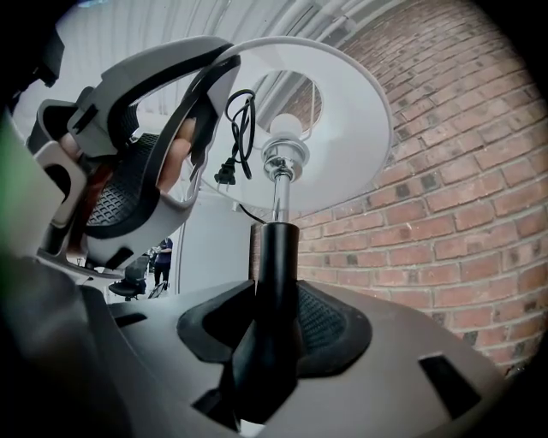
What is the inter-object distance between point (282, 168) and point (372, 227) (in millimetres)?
381

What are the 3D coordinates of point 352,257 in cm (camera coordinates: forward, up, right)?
(38.7, -13.4, 25.9)

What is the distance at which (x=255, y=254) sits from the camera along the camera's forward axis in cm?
100.6

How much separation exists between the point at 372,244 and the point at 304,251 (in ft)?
1.012

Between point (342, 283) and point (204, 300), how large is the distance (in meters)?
0.470

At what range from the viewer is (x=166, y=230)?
5.1cm

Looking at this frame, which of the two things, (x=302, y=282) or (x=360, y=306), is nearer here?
(x=360, y=306)

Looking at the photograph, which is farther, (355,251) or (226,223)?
(226,223)

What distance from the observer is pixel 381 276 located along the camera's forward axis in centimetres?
29.2

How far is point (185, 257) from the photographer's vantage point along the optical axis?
0.733 metres

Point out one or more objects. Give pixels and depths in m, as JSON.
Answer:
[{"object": "black stem", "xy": [276, 265], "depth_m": 0.097}]

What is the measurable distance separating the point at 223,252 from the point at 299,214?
0.608m

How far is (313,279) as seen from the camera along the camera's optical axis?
50.7 cm

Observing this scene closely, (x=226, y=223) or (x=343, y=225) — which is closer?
(x=343, y=225)

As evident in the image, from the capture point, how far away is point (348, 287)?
0.371 metres

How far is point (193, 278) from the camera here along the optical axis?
2.386 ft

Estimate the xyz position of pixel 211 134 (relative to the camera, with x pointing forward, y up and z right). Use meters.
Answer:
(0.065, 0.049, -0.038)

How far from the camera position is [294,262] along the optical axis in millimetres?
102
